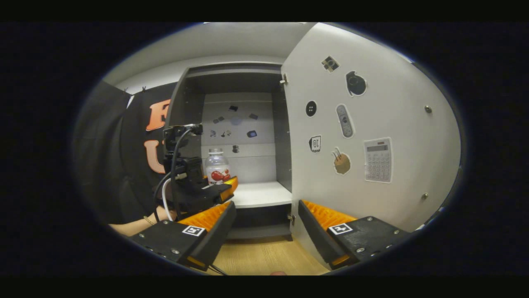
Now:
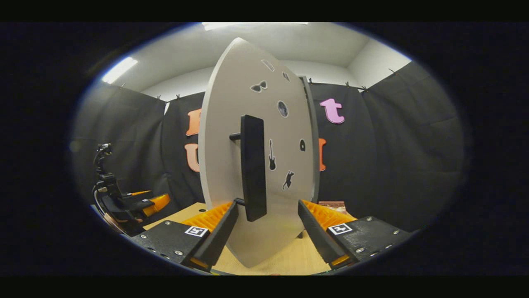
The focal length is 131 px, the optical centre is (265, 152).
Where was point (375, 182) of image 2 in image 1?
hidden
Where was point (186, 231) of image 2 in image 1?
on the gripper
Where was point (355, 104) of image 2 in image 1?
hidden
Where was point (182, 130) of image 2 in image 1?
[142, 125]
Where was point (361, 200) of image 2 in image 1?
hidden
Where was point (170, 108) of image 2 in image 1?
[134, 101]
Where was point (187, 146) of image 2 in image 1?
[146, 143]
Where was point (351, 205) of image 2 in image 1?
hidden
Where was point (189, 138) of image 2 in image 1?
[149, 133]
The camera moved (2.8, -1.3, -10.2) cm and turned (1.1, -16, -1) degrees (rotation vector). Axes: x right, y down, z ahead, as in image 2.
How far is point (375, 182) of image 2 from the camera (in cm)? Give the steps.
In image 1: hidden, so can't triangulate
Depth by eye ~ 79.7 cm
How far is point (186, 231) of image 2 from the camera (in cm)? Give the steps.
In image 1: it moves with the camera, so can't triangulate
Depth by eye ~ 6.3 cm
